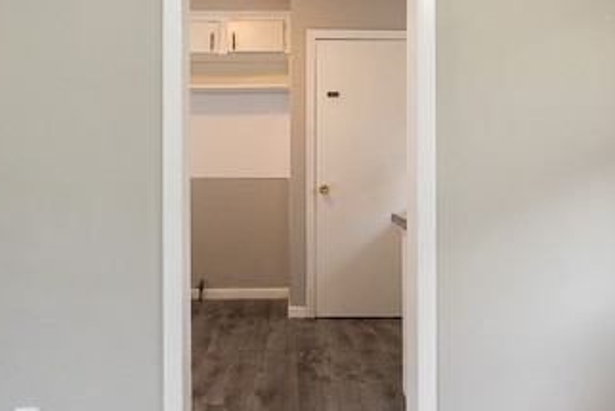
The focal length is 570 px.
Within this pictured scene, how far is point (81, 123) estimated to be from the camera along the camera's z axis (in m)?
1.80

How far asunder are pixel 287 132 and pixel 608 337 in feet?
10.3

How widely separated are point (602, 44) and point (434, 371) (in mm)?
1209

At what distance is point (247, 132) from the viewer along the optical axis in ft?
15.4

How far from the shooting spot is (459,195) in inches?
76.4

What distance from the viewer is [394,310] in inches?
170

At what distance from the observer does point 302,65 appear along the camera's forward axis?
4121 mm

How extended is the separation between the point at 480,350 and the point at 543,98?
86cm

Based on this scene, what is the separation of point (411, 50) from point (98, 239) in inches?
48.5

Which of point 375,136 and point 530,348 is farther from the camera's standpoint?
point 375,136

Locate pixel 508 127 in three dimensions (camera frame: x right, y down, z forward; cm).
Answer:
(65, -27, 193)

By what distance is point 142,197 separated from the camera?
184cm

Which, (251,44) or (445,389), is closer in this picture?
(445,389)

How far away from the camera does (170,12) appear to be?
5.85ft

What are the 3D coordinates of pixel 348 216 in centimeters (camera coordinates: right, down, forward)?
(28, 7, 426)

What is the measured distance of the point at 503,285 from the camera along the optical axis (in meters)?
1.98

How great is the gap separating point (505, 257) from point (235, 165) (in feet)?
10.1

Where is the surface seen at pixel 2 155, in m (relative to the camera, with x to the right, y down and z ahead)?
(-1.01, -0.17, 1.78)

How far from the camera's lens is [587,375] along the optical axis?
203 centimetres

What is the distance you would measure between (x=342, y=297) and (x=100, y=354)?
2.59 meters

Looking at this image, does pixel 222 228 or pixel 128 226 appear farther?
pixel 222 228
